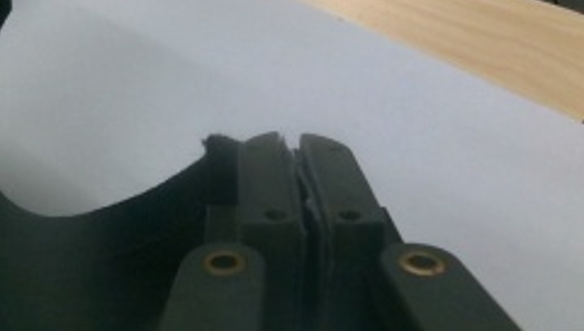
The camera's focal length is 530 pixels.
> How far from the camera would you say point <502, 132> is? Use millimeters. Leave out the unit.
243
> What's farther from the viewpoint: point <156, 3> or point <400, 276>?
point <156, 3>
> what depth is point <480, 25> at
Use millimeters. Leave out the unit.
321
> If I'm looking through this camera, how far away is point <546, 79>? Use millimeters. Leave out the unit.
290
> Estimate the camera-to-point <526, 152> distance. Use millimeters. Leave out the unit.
236
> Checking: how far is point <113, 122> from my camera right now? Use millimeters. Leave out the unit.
263
